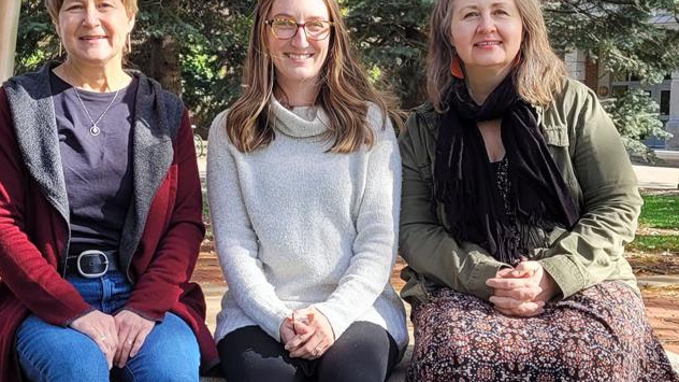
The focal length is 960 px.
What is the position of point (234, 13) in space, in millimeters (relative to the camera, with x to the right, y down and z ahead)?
(-1242, -2103, 11325)

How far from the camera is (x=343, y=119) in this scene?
3.18 meters

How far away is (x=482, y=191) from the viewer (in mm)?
3170

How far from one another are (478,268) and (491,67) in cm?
70

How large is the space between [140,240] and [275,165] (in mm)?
505

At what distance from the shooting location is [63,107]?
305cm

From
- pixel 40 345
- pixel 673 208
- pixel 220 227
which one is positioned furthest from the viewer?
pixel 673 208

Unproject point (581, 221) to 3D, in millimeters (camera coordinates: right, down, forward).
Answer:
(793, 98, 3189)

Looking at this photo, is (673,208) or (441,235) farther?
(673,208)

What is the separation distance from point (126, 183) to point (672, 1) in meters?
11.5

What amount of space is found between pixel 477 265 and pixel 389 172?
1.38ft

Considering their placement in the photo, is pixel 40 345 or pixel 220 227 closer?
pixel 40 345

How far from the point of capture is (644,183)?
2060 cm

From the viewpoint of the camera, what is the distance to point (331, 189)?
3129 mm

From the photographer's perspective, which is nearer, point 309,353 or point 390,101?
point 309,353

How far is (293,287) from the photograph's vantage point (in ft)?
10.2

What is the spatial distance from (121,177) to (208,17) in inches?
339

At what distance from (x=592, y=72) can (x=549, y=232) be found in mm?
32864

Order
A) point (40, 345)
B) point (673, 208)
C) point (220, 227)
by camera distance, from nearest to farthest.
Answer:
point (40, 345) → point (220, 227) → point (673, 208)

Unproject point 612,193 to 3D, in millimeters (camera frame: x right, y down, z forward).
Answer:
(900, 7, 3210)

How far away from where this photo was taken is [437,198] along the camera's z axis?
326 cm

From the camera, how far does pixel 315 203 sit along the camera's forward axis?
3124 millimetres

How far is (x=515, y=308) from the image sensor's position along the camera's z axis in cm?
297
